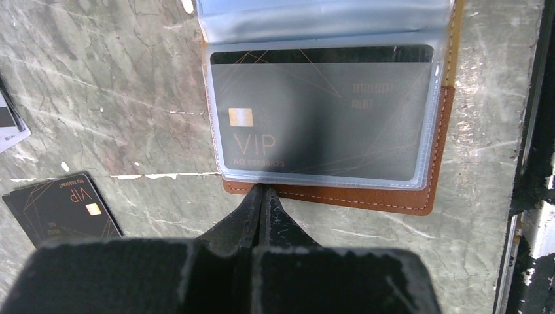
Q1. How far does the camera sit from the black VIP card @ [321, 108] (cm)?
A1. 11.6

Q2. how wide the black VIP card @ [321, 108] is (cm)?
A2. 5.3

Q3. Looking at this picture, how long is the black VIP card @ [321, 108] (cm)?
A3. 8.6

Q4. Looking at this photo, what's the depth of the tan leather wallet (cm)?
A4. 12.9

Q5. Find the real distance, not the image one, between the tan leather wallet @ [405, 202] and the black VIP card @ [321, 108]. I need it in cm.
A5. 5.9

